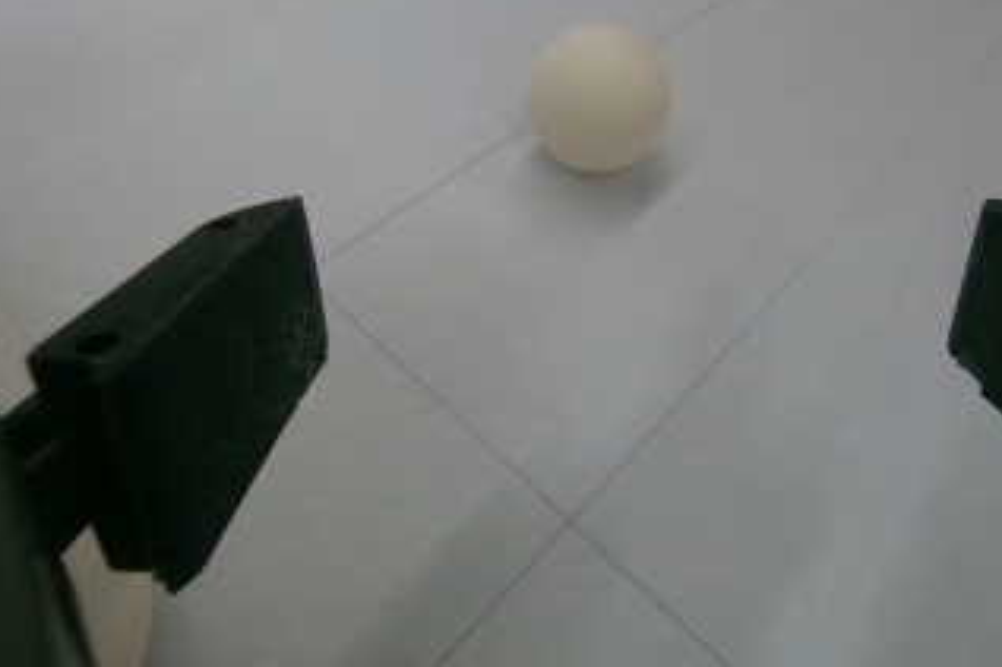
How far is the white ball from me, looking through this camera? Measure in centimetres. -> 17.5
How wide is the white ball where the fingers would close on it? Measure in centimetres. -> 3.6
